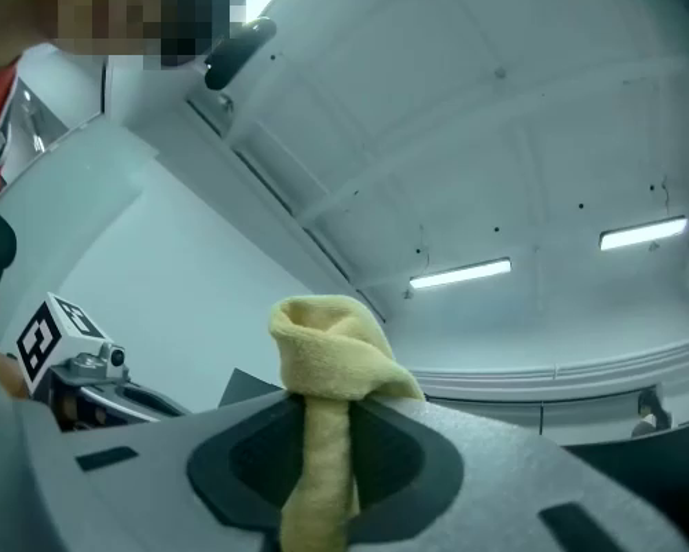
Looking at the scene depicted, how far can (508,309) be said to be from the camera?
291.2 centimetres

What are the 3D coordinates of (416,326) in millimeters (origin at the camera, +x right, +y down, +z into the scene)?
(1400, 978, 3890)

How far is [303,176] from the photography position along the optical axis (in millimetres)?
2742

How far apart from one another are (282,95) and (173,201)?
171.1 cm

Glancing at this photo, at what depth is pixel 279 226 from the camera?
2970mm

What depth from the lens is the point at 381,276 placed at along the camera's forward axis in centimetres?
352.5

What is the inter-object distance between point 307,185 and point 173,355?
2655mm

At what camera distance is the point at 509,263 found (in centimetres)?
190.8

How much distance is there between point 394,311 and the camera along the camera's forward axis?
4360 mm

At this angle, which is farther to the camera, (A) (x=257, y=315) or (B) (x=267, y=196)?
(B) (x=267, y=196)

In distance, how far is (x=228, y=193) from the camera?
2.415 m

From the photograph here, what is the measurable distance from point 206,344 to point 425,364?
3332 mm

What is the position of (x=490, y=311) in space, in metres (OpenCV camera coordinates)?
(2.443, 0.570, 3.094)

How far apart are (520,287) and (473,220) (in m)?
1.363

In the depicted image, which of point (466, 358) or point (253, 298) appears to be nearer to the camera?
point (253, 298)

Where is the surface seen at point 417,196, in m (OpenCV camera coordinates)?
(0.895, -0.973, 2.415)

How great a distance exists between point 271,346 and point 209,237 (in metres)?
1.433

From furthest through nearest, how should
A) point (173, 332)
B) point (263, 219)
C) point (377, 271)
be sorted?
point (377, 271) → point (263, 219) → point (173, 332)

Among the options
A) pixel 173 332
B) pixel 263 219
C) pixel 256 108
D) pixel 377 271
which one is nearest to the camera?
pixel 173 332

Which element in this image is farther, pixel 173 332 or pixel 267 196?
pixel 267 196

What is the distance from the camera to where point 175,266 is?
165.5cm

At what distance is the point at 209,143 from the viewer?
231.0cm

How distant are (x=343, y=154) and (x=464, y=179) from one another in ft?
4.663
